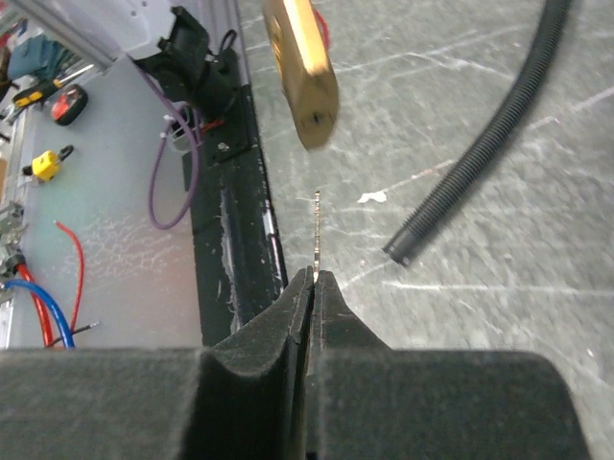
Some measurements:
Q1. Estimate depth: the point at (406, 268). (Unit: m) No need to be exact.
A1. 0.41 metres

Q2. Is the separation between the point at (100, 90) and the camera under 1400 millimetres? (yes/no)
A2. yes

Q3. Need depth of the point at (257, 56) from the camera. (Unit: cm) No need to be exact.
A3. 63 centimetres

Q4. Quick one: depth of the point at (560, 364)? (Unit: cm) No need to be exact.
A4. 32 centimetres

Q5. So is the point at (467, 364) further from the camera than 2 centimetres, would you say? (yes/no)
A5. yes

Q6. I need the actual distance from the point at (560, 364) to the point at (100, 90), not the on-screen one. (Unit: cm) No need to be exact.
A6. 85 centimetres

